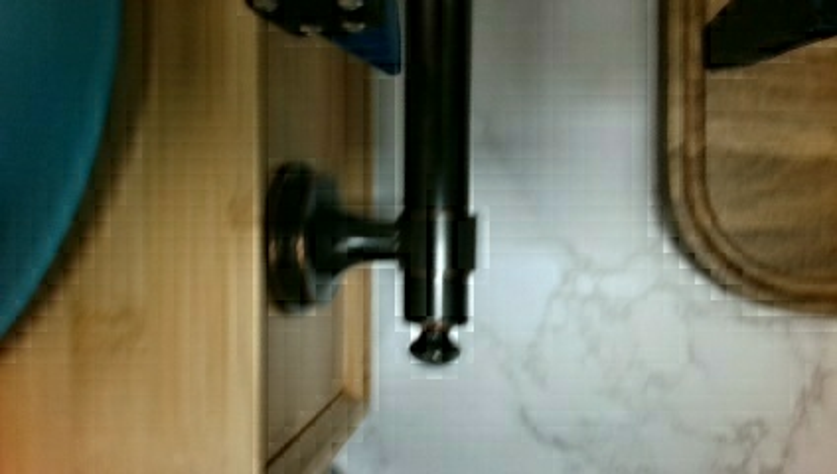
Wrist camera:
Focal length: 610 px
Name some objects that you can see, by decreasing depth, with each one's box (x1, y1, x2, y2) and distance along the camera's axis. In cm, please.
- wooden cutting board: [661, 0, 837, 314]; 24.5 cm
- black cabinet handle: [266, 0, 476, 363]; 18.1 cm
- wooden drawer: [0, 0, 371, 474]; 15.9 cm
- teal plate: [0, 0, 122, 338]; 14.5 cm

